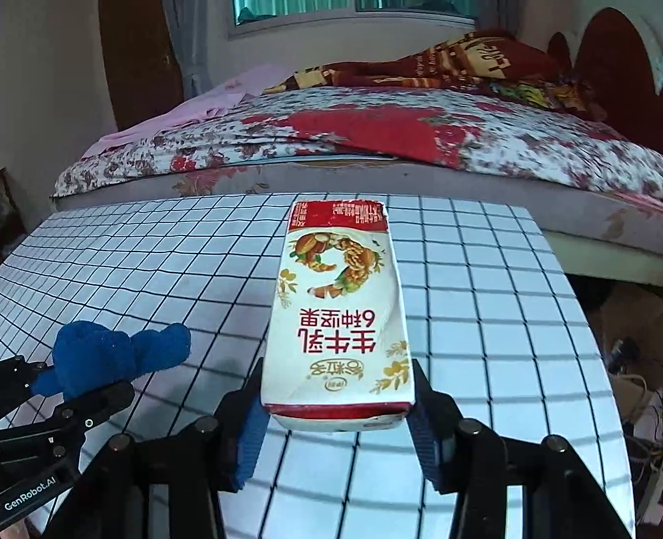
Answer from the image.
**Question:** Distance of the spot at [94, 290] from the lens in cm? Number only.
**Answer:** 32.5

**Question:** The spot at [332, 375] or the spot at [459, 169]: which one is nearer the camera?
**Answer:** spot at [332, 375]

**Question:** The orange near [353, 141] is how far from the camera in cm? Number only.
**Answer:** no orange in view

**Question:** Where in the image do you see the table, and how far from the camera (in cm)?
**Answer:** [483, 292], 26.3cm

